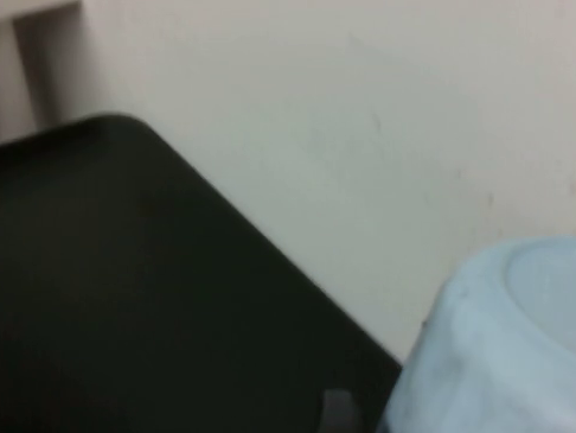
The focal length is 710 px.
[request] how far away is the spot at pixel (222, 246) from the camera in this shot
[reply] The spot at pixel (222, 246) appears at a camera distance of 16.6 inches.
[request] how far away is the spot at pixel (441, 115) from the camera in this shot
[reply] The spot at pixel (441, 115) appears at a camera distance of 11.6 inches.
[request] how far away is the spot at pixel (267, 68) from the camera in this shot
[reply] The spot at pixel (267, 68) appears at a camera distance of 14.8 inches.
[request] how far away is the spot at pixel (2, 112) from the camera in this shot
[reply] The spot at pixel (2, 112) appears at a camera distance of 23.8 inches.
[request] how far away is the spot at pixel (84, 333) from the camera in this shot
[reply] The spot at pixel (84, 333) appears at a camera distance of 14.2 inches.
[request] how far away is the spot at pixel (165, 53) from the camera in this shot
[reply] The spot at pixel (165, 53) appears at a camera distance of 18.2 inches.
[request] What distance separates the spot at pixel (441, 115) from the spot at pixel (101, 293)?
[reply] A straight line from the spot at pixel (441, 115) to the spot at pixel (101, 293) would be 8.0 inches long.
[request] Tell me the distance from the viewpoint to the spot at pixel (101, 293).
[reply] The spot at pixel (101, 293) is at a depth of 15.1 inches.
